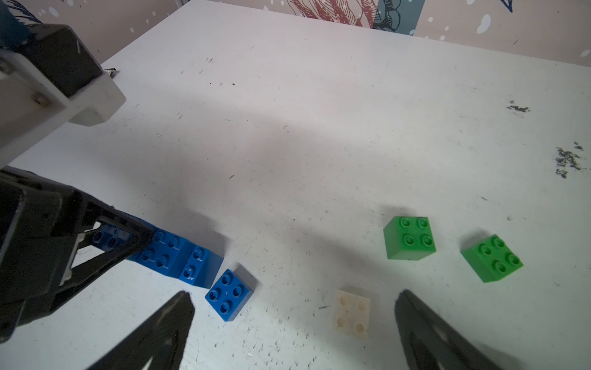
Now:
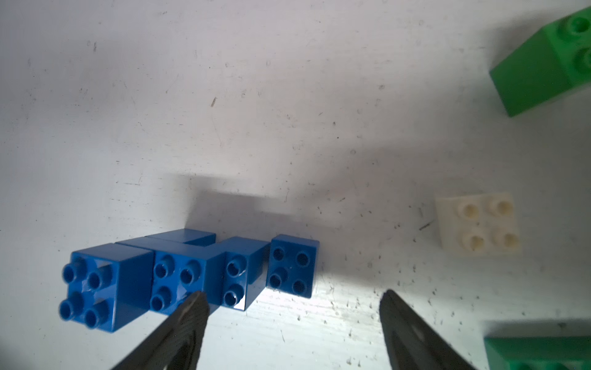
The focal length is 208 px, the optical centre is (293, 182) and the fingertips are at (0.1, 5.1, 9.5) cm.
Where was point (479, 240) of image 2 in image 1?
[342, 321]
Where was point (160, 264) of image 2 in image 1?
[158, 233]
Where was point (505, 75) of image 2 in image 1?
[386, 233]
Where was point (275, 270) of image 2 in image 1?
[216, 288]
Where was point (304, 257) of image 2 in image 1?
[238, 290]
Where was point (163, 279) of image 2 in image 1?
[157, 242]
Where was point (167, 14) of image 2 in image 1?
[230, 121]
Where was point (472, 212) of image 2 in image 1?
[344, 302]
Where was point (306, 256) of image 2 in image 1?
[239, 290]
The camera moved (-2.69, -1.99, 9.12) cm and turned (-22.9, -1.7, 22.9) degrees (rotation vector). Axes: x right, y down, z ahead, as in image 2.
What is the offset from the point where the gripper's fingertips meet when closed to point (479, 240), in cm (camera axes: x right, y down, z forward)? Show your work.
Match in image 1: (342, 321)
Lens distortion: small
With the camera's turn undone = (342, 321) rotated by (22.9, 1.7, -22.9) degrees = (370, 199)
Disparity in x = 370 - 479 = -109 px
Pixels from centre = 370 - 293 = 77 px
Depth = (focal length · move right - pixels from centre · move ahead) / disparity = (208 · (-2.69) - 77 · 9.12) / (-109) = (-559.52 - 702.24) / (-109) = -1261.76 / (-109) = 11.6 cm
Right of the camera ≈ 10.4 cm
Down from the camera ≈ 3.0 cm
Offset = (right, down, depth) - fingertips = (10.4, 3.0, 11.6) - (0.1, 5.1, 9.5) = (10.3, -2.1, 2.1) cm
Would the fingertips close on that exact spot? no
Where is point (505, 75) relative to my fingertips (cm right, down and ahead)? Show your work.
Match in image 1: (386, 233)
Lens distortion: small
With the camera's turn undone = (386, 233) rotated by (22.9, 1.7, -22.9) degrees = (391, 108)
Disparity in x = 391 - 505 = -114 px
Pixels from centre = 391 - 293 = 98 px
Depth = (focal length · move right - pixels from centre · move ahead) / disparity = (208 · (-2.69) - 98 · 9.12) / (-114) = (-559.52 - 893.76) / (-114) = -1453.28 / (-114) = 12.7 cm
Right of the camera ≈ 13.0 cm
Down from the camera ≈ -6.1 cm
Offset = (right, down, depth) - fingertips = (13.0, -6.1, 12.7) - (0.1, 5.1, 9.5) = (12.9, -11.2, 3.2) cm
Would the fingertips close on that exact spot? no
